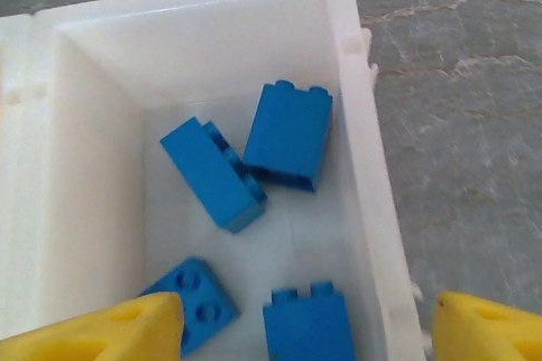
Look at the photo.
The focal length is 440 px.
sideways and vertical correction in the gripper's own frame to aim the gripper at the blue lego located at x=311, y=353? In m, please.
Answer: Right by 0.001m / down by 0.066m.
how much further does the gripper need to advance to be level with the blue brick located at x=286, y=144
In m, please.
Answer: 0.101m.
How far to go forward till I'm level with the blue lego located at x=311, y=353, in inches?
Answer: 1.7in.
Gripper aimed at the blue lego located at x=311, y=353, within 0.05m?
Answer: No.
